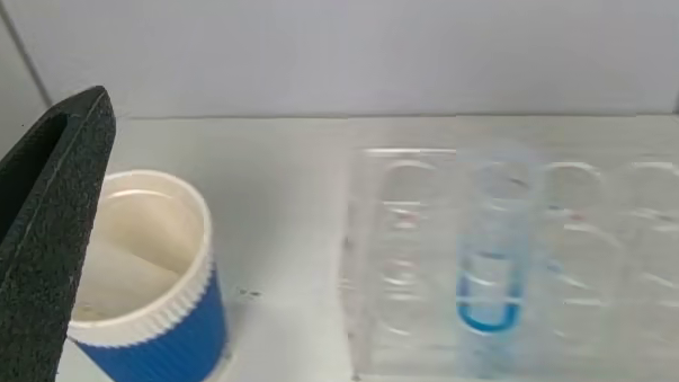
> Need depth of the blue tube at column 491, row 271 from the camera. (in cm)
About 34.5 cm.
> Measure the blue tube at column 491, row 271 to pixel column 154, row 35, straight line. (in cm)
About 25.2 cm.
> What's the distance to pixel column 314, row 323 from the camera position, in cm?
About 38.2 cm.
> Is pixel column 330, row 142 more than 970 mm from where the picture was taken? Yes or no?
No.
